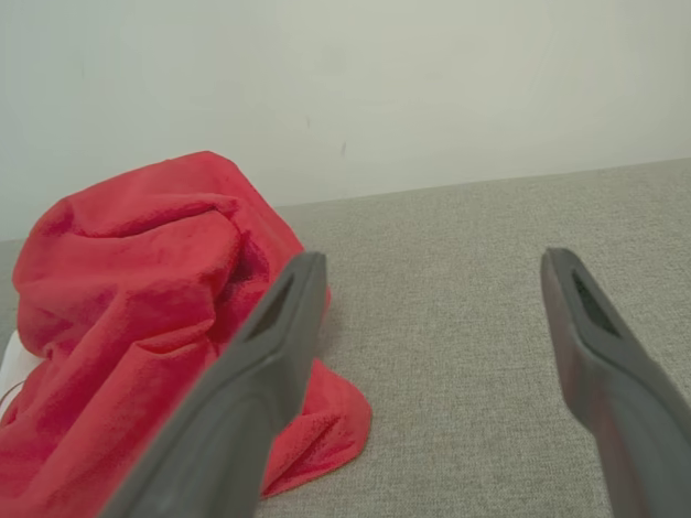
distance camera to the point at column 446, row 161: 24.6 inches.
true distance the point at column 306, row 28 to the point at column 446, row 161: 8.2 inches.
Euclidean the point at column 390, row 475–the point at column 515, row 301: 4.8 inches.
